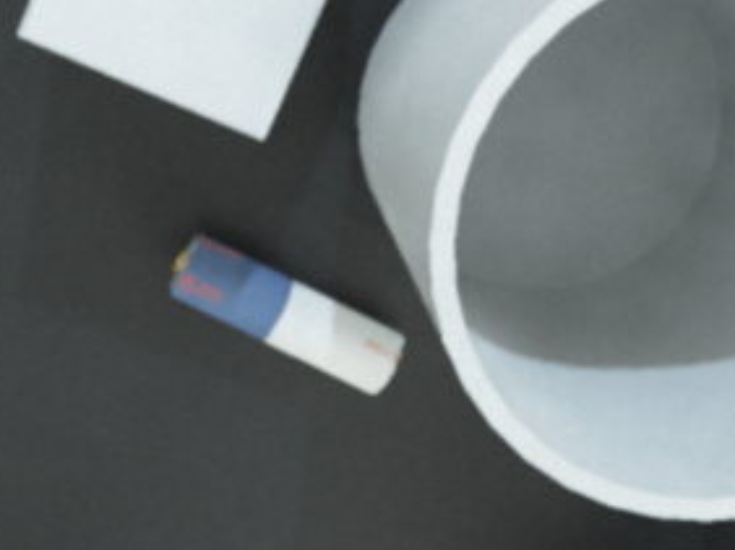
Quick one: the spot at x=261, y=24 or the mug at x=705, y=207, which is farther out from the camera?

I think the mug at x=705, y=207.

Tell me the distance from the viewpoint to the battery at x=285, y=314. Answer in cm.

Depth: 25.3 cm.

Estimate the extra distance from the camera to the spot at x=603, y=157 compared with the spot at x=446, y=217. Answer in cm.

By about 10.4 cm.

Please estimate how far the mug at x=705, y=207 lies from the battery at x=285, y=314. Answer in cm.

approx 9.2 cm

